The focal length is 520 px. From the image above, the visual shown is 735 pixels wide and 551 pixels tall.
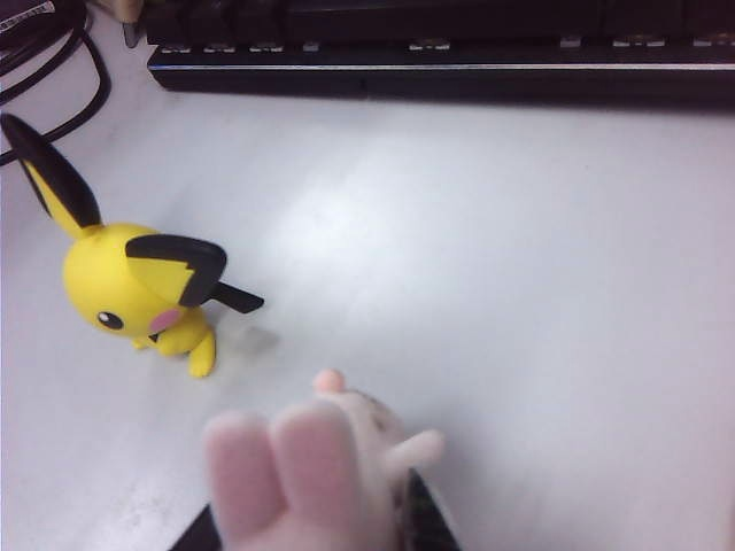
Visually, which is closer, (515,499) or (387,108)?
(515,499)

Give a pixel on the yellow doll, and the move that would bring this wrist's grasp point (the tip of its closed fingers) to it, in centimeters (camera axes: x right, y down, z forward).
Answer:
(131, 287), offset (-4.9, -3.4, 2.9)

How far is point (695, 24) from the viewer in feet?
0.53

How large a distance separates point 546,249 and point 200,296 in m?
0.10

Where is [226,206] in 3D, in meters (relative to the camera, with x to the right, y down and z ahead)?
(-0.056, -0.026, 0.198)

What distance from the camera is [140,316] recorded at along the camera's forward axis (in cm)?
13.0

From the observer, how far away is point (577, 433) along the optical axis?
130 millimetres

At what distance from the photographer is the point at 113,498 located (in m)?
0.14

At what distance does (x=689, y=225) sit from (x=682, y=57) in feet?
0.18

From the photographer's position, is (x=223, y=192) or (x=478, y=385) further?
(x=223, y=192)

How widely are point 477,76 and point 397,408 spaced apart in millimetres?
122

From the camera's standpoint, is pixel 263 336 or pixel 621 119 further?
pixel 621 119

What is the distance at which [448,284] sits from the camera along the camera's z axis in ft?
0.53

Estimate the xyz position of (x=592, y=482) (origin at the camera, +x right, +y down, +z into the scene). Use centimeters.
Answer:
(5.1, 4.9, 12.3)

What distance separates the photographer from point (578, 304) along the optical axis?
149 millimetres

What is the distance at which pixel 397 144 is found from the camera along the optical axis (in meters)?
0.20

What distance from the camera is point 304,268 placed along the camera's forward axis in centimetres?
17.5

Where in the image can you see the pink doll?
[310,472]

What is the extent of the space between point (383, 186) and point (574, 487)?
0.374 feet
